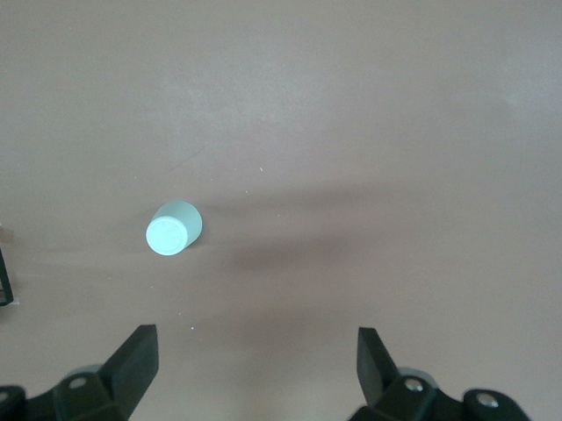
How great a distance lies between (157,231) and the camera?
1.528ft

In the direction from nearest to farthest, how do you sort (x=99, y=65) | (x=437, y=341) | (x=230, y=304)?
(x=99, y=65)
(x=230, y=304)
(x=437, y=341)

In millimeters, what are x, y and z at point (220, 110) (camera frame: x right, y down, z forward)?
(-95, -155, 520)

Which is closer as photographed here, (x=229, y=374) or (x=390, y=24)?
(x=390, y=24)

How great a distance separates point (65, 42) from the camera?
48.7 centimetres

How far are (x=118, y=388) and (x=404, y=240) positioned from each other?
1.753 ft

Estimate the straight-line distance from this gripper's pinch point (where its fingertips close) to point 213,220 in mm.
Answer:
405

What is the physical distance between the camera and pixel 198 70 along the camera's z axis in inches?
19.93

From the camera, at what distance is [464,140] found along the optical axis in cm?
55.4

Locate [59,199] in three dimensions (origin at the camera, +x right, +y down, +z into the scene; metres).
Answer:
(-0.352, -0.019, 0.530)

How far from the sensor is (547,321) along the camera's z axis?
0.631 metres

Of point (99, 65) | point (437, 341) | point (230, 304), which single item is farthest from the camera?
point (437, 341)

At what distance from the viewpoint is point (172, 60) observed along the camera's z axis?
0.501 meters

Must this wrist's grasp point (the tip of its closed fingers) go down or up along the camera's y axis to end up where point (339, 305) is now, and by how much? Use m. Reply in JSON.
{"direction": "down", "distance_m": 0.105}

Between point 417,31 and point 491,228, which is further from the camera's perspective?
point 491,228

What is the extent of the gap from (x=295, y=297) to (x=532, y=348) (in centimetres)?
47.0

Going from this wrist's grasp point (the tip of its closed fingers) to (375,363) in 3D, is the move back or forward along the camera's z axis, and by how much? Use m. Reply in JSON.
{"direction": "back", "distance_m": 0.045}

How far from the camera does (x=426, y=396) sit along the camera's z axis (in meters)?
0.100

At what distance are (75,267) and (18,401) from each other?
1.721 feet

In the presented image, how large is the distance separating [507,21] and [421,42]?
5.47 inches

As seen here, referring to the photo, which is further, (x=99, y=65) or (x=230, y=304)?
(x=230, y=304)

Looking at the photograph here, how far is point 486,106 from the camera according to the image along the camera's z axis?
1.789ft

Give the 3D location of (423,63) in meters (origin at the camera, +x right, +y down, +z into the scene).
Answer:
(0.219, -0.232, 0.526)

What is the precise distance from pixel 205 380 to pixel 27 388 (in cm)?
30.5

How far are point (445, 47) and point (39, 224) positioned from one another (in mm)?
698

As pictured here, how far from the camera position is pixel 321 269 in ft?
1.906

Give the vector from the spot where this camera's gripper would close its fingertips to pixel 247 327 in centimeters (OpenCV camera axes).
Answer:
(-5.2, 14.3, 42.9)
